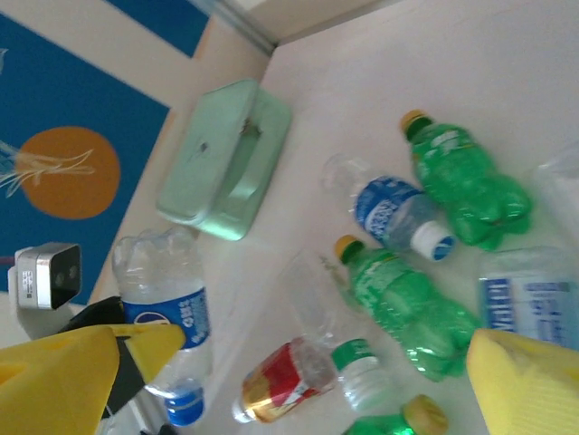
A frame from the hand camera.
> If the green bottle seen at (487,206) tows the white-capped blue-labelled bottle seen at (394,212) behind it, which way is the pair heading in the image, left or right?
right
> Pulling the white-capped blue-labelled bottle seen at (394,212) toward the side edge of the photo it's farthest from: left or right?
left
> Suppose two copies of the green bottle seen at (487,206) slid sideways at the same speed in opposite directions. Which way, right or left, is the one that exits the photo first going?
right
